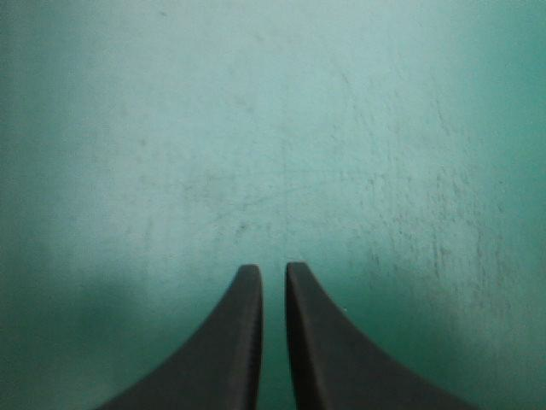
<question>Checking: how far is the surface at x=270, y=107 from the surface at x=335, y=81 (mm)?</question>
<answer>Roughly 64 millimetres.</answer>
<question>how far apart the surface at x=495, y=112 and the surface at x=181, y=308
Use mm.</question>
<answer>~349 millimetres</answer>
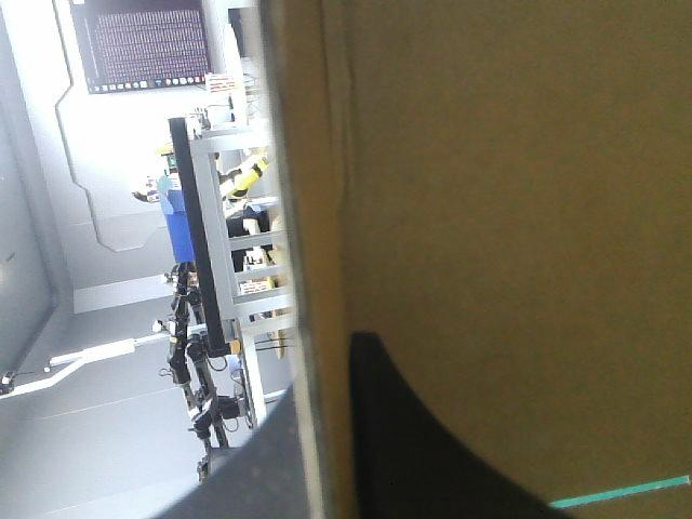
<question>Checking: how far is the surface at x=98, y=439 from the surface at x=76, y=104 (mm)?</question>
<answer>Roughly 2663 millimetres.</answer>
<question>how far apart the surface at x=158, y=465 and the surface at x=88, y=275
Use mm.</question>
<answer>~2409 millimetres</answer>
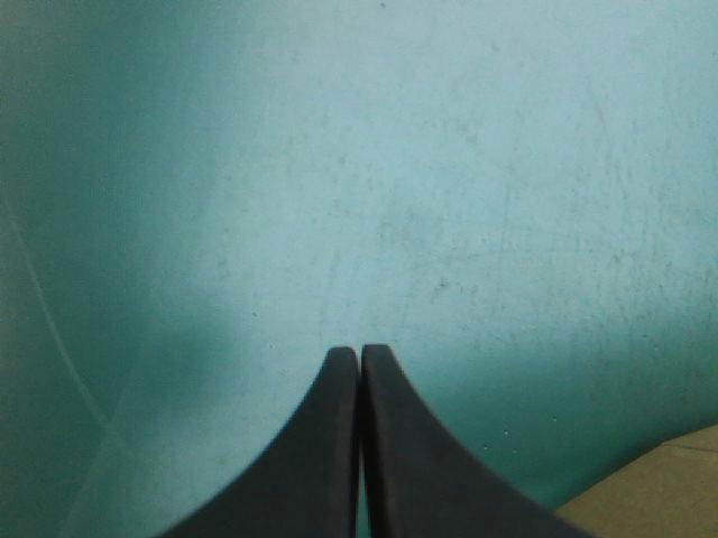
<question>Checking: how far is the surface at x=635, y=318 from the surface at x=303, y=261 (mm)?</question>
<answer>Roughly 197 millimetres.</answer>
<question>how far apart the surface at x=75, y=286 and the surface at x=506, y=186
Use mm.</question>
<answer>~209 millimetres</answer>
